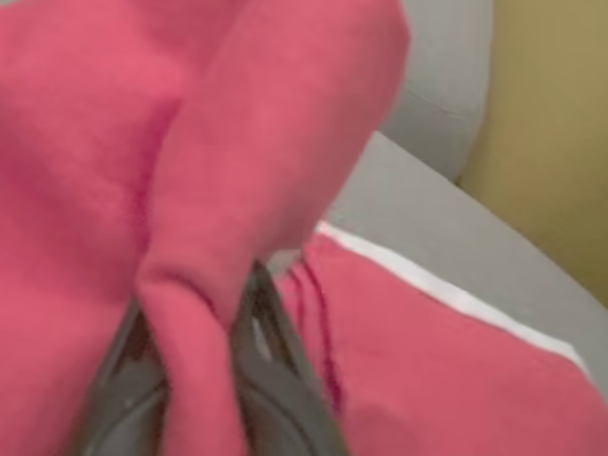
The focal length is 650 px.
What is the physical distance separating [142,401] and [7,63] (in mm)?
69

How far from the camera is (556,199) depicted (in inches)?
20.65

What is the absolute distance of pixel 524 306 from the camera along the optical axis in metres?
0.38

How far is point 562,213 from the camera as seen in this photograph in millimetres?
520

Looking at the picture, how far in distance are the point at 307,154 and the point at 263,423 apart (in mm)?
44

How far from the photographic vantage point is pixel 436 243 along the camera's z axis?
1.147ft

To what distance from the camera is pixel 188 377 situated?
76 millimetres

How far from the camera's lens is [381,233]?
314 mm

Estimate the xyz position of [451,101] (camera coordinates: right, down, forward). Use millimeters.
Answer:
(112, -98, 529)

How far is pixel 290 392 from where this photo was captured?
0.249 feet

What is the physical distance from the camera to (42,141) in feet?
0.34

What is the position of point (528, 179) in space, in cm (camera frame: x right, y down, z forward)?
(17.6, -3.9, 55.0)

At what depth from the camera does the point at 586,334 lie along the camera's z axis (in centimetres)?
41.6

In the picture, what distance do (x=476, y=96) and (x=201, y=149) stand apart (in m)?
0.50

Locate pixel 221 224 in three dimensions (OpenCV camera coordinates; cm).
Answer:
(-1.2, -0.1, 9.0)
